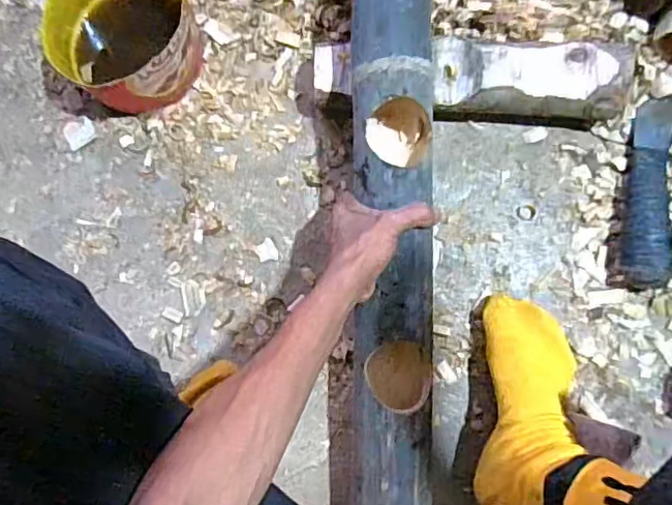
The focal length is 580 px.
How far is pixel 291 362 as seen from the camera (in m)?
0.405

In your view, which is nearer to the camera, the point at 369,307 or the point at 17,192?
the point at 369,307

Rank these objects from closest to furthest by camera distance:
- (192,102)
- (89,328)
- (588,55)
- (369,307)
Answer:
(89,328) < (369,307) < (588,55) < (192,102)

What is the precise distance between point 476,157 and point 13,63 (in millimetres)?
544

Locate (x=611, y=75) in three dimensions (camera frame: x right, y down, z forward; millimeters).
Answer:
(260, -169, 575)

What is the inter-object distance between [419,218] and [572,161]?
22.5 centimetres

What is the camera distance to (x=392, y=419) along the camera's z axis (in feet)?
1.704

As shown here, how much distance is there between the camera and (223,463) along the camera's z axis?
0.343 metres

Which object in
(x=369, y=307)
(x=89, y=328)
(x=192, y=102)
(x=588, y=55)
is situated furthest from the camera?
(x=192, y=102)

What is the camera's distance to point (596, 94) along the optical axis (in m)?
0.580

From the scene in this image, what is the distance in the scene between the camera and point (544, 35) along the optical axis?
606 millimetres

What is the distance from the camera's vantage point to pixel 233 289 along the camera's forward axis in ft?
2.049

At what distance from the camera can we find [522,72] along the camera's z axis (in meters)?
0.577

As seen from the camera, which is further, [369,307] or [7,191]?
[7,191]

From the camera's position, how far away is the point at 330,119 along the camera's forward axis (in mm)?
635

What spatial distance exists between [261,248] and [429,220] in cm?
20.4

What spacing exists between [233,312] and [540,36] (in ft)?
1.400

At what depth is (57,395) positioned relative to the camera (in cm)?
32.6

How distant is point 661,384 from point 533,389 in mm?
145

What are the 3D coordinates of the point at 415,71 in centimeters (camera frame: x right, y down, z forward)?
(6.9, -15.9, 51.6)

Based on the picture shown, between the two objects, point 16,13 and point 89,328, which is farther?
point 16,13

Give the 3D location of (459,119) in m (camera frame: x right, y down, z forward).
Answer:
(0.128, -0.140, 0.620)

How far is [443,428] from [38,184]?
0.519 metres
